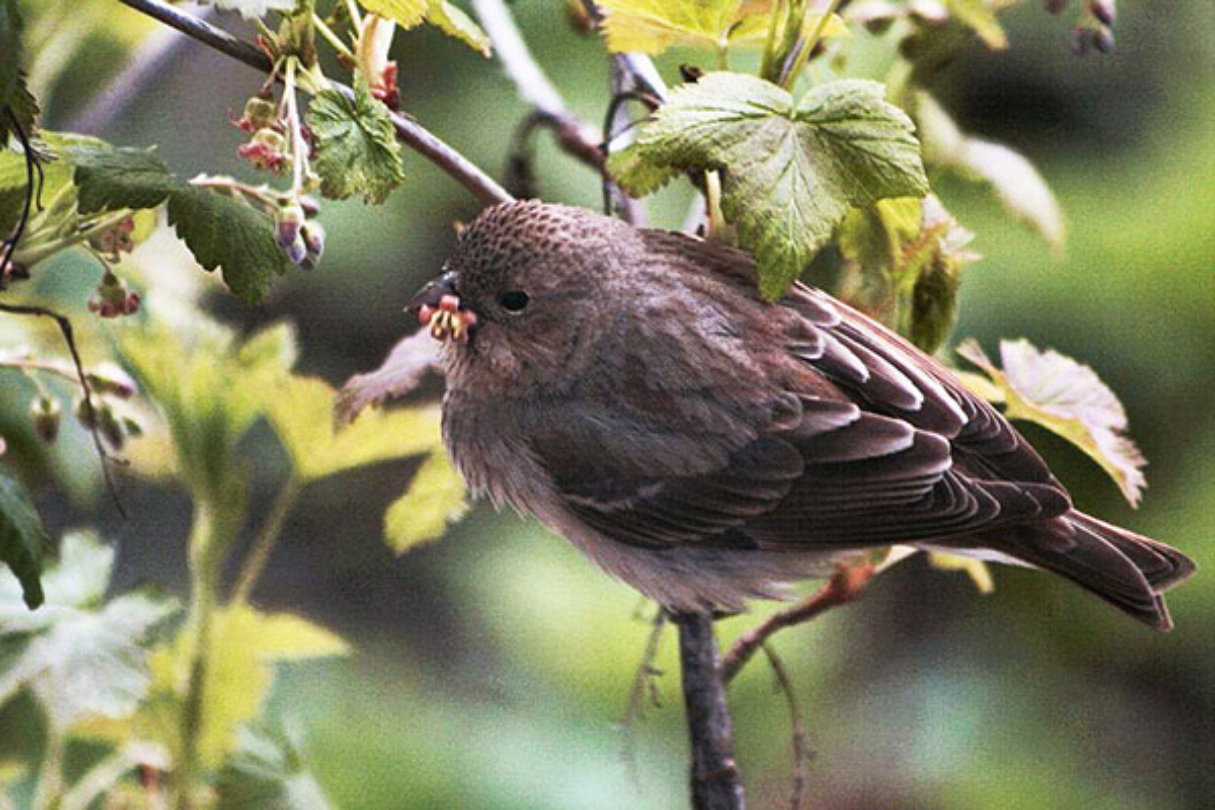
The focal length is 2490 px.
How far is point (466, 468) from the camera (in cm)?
45.6
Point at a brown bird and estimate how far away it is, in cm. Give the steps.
Location: (734, 422)
Endpoints: (412, 306), (1189, 574)
Size in pixels = sqrt((1189 - 412)**2 + (574 - 306)**2) = 822 px
Actual size ~ 14.4 cm
Depth = focal length * actual size / size in pixels = 2490 * 14.4 / 822 = 43.6 cm
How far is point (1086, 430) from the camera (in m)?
0.43
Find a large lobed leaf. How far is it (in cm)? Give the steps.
Location: (784, 158)
Endpoints: (618, 163), (926, 179)
Size in pixels = sqrt((926 - 618)**2 + (179 - 163)**2) = 308 px
Actual size ~ 4.7 cm
Depth = focal length * actual size / size in pixels = 2490 * 4.7 / 308 = 38.0 cm
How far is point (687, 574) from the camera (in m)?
0.45
